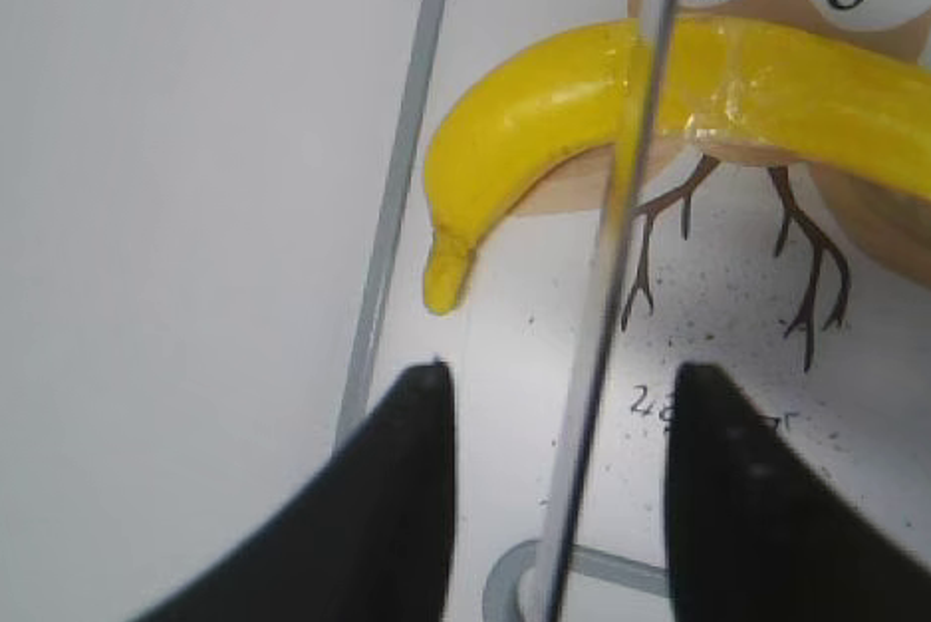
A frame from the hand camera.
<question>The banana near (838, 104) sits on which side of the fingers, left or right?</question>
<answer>Right.</answer>
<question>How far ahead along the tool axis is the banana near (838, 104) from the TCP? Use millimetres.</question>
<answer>147 millimetres.</answer>
